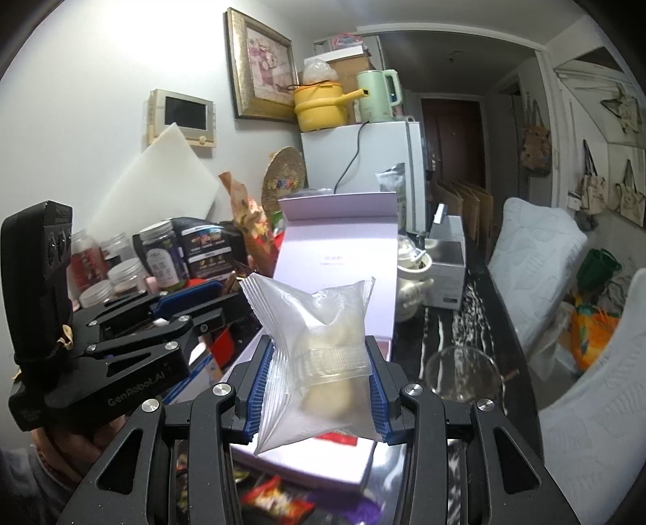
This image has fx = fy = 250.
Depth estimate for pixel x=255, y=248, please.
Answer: 46.4 cm
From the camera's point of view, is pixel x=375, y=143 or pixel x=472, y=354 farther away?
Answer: pixel x=375, y=143
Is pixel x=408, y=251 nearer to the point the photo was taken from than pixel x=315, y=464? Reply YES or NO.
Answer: NO
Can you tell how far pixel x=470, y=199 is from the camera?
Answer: 88.4 cm
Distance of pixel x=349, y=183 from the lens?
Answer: 100.0 cm
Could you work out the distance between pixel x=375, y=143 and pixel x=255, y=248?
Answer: 72.8 cm
